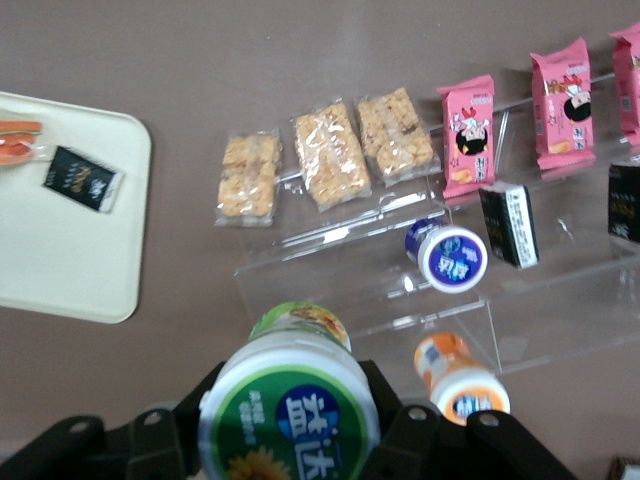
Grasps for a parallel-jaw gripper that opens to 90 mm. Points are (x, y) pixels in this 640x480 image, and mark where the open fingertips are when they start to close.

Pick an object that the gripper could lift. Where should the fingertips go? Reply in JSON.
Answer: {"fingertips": [[215, 175], [288, 181]]}

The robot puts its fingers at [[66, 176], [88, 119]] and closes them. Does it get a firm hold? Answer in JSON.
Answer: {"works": false, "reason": "finger_hits_object"}

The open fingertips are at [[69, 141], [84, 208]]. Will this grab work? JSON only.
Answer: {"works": true}

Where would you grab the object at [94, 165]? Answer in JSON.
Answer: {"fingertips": [[78, 206], [100, 150]]}

